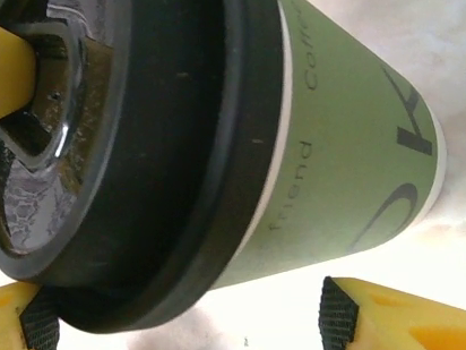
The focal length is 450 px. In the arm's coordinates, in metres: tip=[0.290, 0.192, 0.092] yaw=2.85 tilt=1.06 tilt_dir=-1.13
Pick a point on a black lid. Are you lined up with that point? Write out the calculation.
Black lid: at (131, 169)
Spot straight below the gripper: (194, 300)
Offset right in the picture ≈ 0.024 m, ignoring height (the point only appears left of the landing spot because of the viewpoint)
Offset up in the picture ≈ 0.022 m
Picture right, in the arm's axes = (cos(yaw), sin(yaw)) = (cos(2.85), sin(2.85)) = (-0.958, 0.287)
Picture up, in the arm's axes = (-sin(yaw), cos(yaw)) = (-0.287, -0.958)
Move = offset right · picture right + offset up · picture up = 0.024 · (-0.958, 0.287) + 0.022 · (-0.287, -0.958) = (-0.029, -0.014) m
New position = tip + move = (0.290, 0.192) + (-0.029, -0.014) = (0.261, 0.178) m
Length of the move = √((-0.029)² + (-0.014)²) = 0.032 m
Lined up (within 0.02 m)? 0.032 ≥ 0.02, so no
